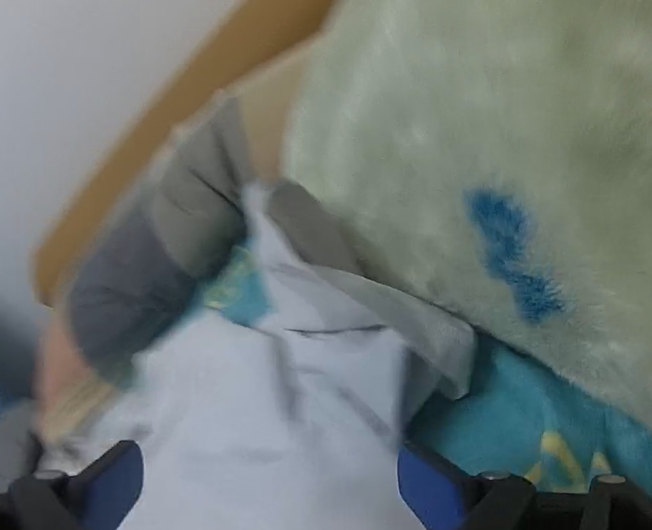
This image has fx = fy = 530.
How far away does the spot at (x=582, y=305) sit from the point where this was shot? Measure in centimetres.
approx. 13.6 centimetres
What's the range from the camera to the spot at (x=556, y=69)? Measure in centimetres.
approx. 11.8 centimetres
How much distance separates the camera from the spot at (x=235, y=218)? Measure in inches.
approx. 21.0 inches
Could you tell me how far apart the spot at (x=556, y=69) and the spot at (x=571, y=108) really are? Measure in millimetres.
approx. 10 millimetres
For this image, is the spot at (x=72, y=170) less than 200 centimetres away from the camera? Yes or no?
yes
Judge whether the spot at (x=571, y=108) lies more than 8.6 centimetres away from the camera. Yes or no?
yes
